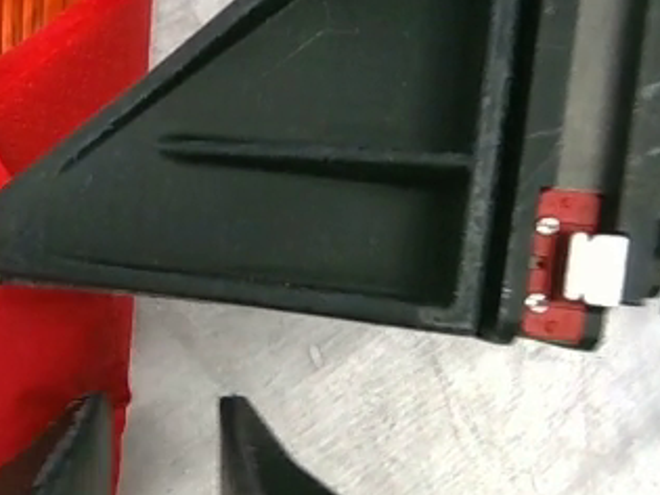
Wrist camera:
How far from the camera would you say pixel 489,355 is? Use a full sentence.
In camera coordinates, pixel 489,355 has a depth of 25.9 centimeters.
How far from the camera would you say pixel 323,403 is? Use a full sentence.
In camera coordinates, pixel 323,403 has a depth of 22.9 centimeters.
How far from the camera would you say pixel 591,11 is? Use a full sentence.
In camera coordinates, pixel 591,11 has a depth of 11.7 centimeters.
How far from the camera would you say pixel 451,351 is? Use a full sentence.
In camera coordinates, pixel 451,351 has a depth of 25.3 centimeters.
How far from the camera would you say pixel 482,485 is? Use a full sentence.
In camera coordinates, pixel 482,485 has a depth of 25.3 centimeters.
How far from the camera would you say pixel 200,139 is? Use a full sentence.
In camera coordinates, pixel 200,139 has a depth of 13.2 centimeters.
